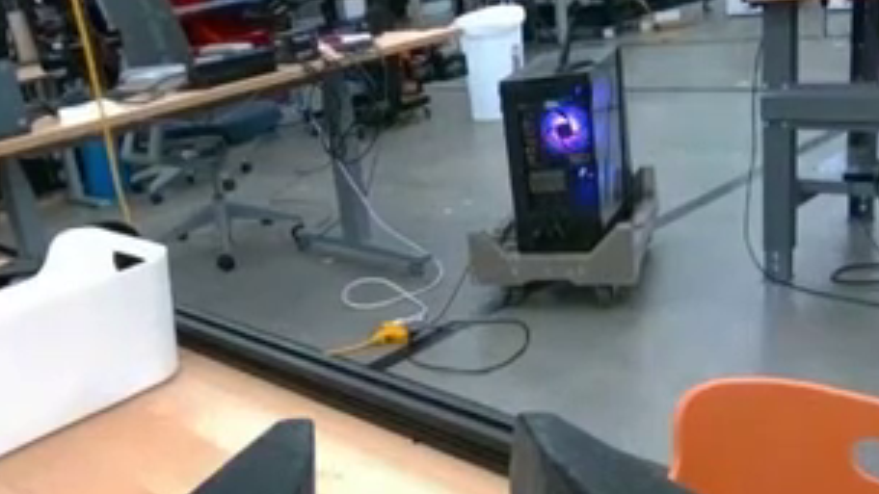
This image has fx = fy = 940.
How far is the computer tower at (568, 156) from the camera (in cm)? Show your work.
Real span ≈ 55.4 cm
Opposite edges: (559, 58), (578, 250)
Span in pixels = √((578 − 559)² + (250 − 58)²) = 193 px
Distance = focal length × real span / span in pixels = 940 × 55.4 / 193 = 269.8 cm
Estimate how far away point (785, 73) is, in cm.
239.8
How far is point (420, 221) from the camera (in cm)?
375.4
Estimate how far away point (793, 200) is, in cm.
258.8
